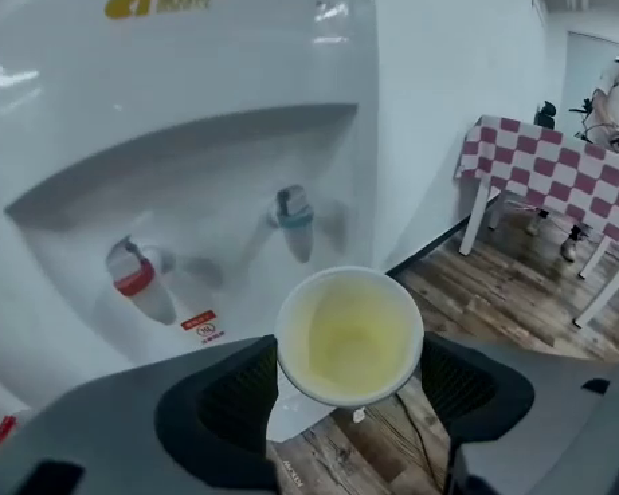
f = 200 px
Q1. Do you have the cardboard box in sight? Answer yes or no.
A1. no

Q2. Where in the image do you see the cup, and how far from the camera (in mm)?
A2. 349,333, 98 mm

